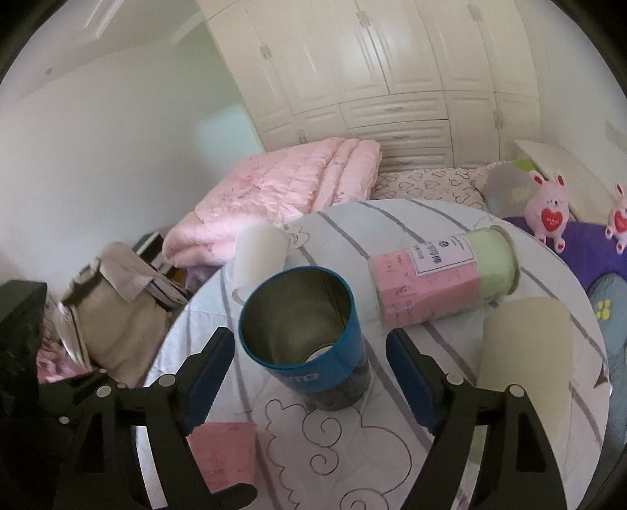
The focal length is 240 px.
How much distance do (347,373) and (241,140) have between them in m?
3.25

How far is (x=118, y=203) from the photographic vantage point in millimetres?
1709

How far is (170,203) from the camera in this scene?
2.19 meters

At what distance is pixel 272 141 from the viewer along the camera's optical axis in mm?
1910

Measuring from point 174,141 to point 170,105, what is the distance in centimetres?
44.0

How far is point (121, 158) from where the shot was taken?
1.61 meters

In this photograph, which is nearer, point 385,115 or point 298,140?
point 385,115

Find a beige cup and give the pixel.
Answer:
(521, 353)

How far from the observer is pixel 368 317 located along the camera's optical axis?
0.23 meters

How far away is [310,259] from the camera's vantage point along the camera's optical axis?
31.5 cm

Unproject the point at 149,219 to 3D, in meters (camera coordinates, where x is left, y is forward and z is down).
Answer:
(1.614, 2.025, -0.498)

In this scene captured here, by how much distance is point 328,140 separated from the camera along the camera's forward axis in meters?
1.31

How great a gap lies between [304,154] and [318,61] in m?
0.87

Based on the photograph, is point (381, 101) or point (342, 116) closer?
point (381, 101)

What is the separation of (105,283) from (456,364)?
96.6cm

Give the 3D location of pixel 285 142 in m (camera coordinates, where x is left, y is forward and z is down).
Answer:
(0.202, 1.880, -1.094)

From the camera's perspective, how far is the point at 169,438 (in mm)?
46

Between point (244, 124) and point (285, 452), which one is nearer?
point (285, 452)
